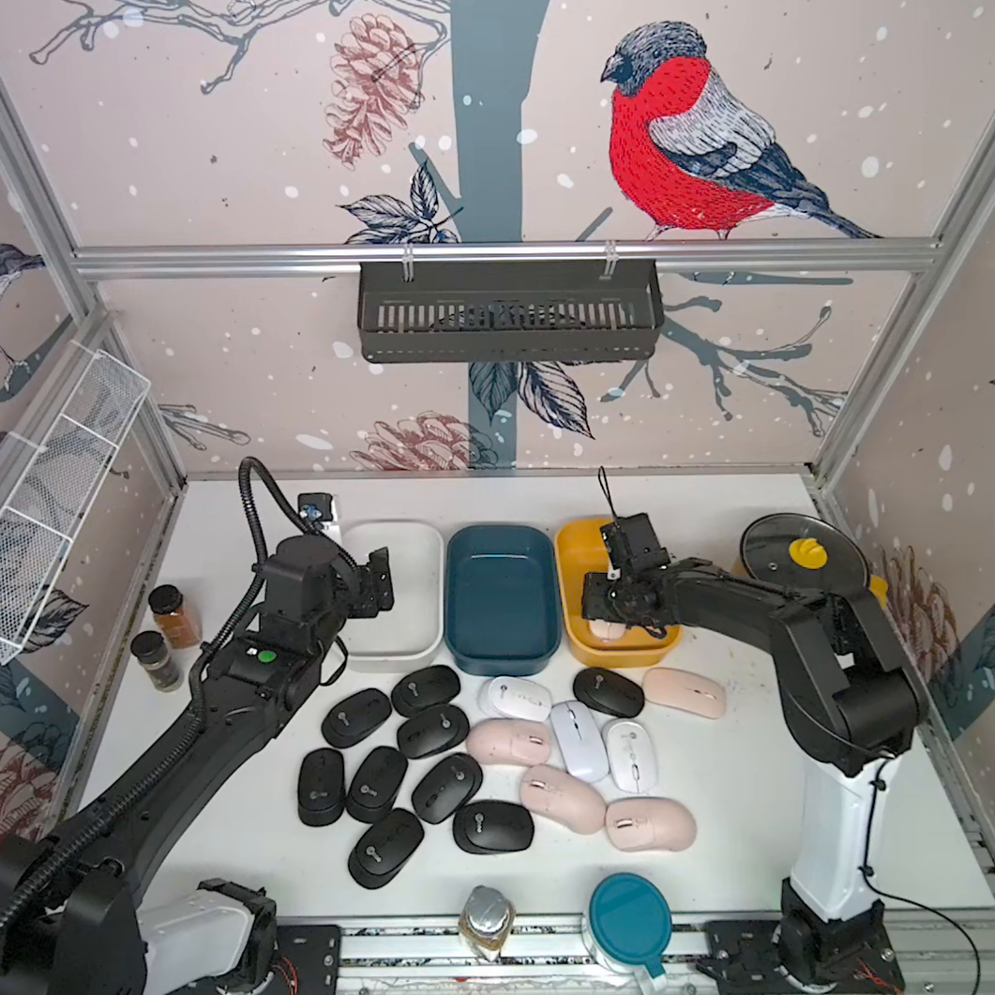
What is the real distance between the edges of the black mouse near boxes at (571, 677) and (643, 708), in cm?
10.6
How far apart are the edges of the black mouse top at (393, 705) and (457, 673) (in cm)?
10.0
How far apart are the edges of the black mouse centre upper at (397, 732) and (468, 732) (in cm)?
9.5
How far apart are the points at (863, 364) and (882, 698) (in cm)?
75.4
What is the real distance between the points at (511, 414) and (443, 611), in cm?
40.8
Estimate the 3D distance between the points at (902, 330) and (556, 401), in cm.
52.7
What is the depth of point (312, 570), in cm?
61.5
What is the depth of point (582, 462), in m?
1.26
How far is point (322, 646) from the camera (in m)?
0.65
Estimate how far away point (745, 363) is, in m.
1.12
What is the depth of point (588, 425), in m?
1.22
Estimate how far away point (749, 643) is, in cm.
63.6
